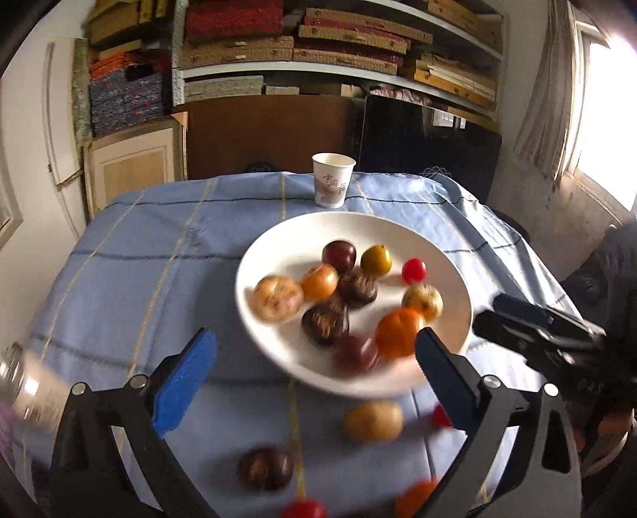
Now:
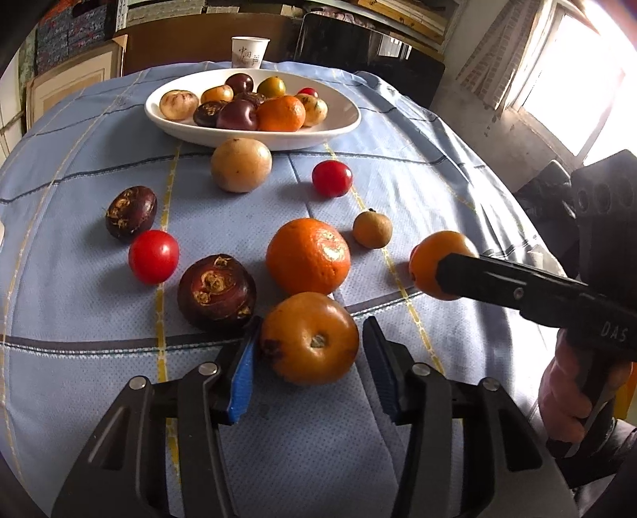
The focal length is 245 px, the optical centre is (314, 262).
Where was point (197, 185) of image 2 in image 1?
[323, 429]
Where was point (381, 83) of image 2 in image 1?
[463, 194]
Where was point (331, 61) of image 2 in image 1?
[390, 137]
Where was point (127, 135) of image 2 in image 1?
[216, 320]
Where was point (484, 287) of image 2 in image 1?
moved
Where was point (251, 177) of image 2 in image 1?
[385, 441]
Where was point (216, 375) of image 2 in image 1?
on the gripper
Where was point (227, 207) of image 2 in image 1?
[358, 456]
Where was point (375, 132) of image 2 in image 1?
[475, 297]
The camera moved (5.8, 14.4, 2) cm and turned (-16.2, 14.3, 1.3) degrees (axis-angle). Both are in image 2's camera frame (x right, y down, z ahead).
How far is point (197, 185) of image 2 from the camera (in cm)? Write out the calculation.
Match in image 1: (323, 429)
Lens distortion: too large to triangulate
Depth ≈ 17.1 cm
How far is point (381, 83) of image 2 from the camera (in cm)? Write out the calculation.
Match in image 1: (463, 194)
Lens distortion: too large to triangulate
Depth ≈ 48.9 cm
